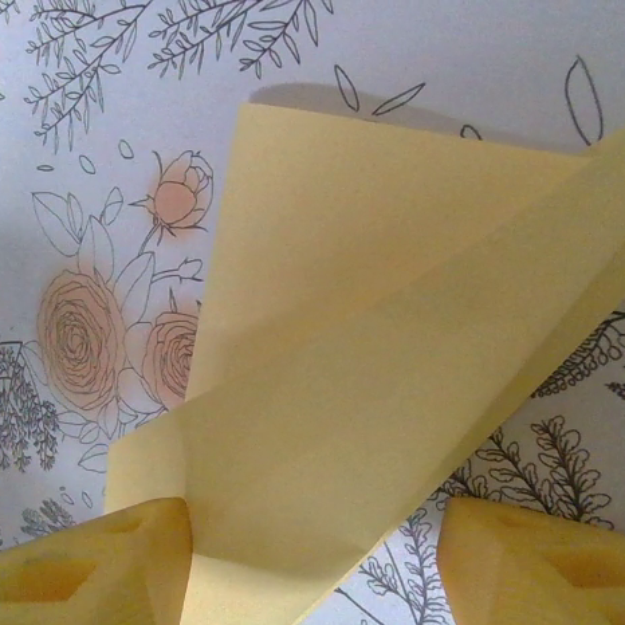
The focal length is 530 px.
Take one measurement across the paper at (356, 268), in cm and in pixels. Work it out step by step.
Actual size ≈ 7.3 cm
Opposite edges: (234, 147), (505, 417)
Size in pixels = sqrt((505 - 234)^2 + (417 - 147)^2) = 383 px
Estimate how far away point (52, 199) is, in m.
0.14
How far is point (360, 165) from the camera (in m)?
0.09
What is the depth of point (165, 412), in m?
0.13
